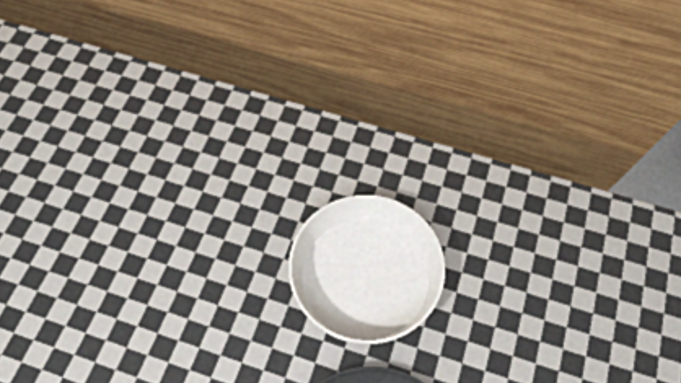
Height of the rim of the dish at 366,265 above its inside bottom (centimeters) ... 2.9
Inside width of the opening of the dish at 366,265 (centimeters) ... 11.7
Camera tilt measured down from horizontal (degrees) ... 63
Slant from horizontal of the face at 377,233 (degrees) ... 0
